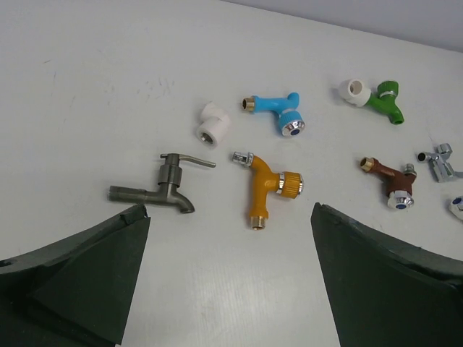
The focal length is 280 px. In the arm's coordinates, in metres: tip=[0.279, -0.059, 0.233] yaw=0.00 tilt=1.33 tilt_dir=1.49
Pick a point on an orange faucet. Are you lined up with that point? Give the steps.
Orange faucet: pixel (286, 183)
Spot straight below the gripper: (179, 265)
Error right in the picture ≈ 0.136 m
Error up in the picture ≈ 0.110 m
Picture right, in the arm's axes = (cos(yaw), sin(yaw)) = (cos(0.00), sin(0.00)) = (1.000, 0.000)
Picture up, in the arm's axes = (-sin(yaw), cos(yaw)) = (0.000, 1.000)
Move = error right × picture right + error up × picture up = 0.136 × (1.000, 0.000) + 0.110 × (0.000, 1.000) = (0.136, 0.110) m
Goal = tip + move = (0.279, -0.059) + (0.136, 0.110) = (0.415, 0.051) m
Distance to move = √(0.136² + 0.110²) = 0.175 m
Lined up (within 0.02 m)? 0.175 ≥ 0.02, so no
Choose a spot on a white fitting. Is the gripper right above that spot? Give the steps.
White fitting: pixel (211, 131)
Spot straight below the gripper: (179, 265)
Error right in the picture ≈ 0.027 m
Error up in the picture ≈ 0.175 m
Picture right, in the arm's axes = (cos(yaw), sin(yaw)) = (cos(0.00), sin(0.00)) = (1.000, 0.000)
Picture up, in the arm's axes = (-sin(yaw), cos(yaw)) = (0.000, 1.000)
Move = error right × picture right + error up × picture up = 0.027 × (1.000, 0.000) + 0.175 × (0.000, 1.000) = (0.027, 0.175) m
Goal = tip + move = (0.279, -0.059) + (0.027, 0.175) = (0.306, 0.116) m
Distance to move = √(0.027² + 0.175²) = 0.177 m
Lined up (within 0.02 m)? 0.177 ≥ 0.02, so no
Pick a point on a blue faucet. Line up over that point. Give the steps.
Blue faucet: pixel (291, 124)
Spot straight below the gripper: (179, 265)
Error right in the picture ≈ 0.154 m
Error up in the picture ≈ 0.213 m
Picture right, in the arm's axes = (cos(yaw), sin(yaw)) = (cos(0.00), sin(0.00)) = (1.000, 0.000)
Picture up, in the arm's axes = (-sin(yaw), cos(yaw)) = (0.000, 1.000)
Move = error right × picture right + error up × picture up = 0.154 × (1.000, 0.000) + 0.213 × (0.000, 1.000) = (0.154, 0.213) m
Goal = tip + move = (0.279, -0.059) + (0.154, 0.213) = (0.433, 0.154) m
Distance to move = √(0.154² + 0.213²) = 0.263 m
Lined up already (within 0.02 m)? 0.263 ≥ 0.02, so no
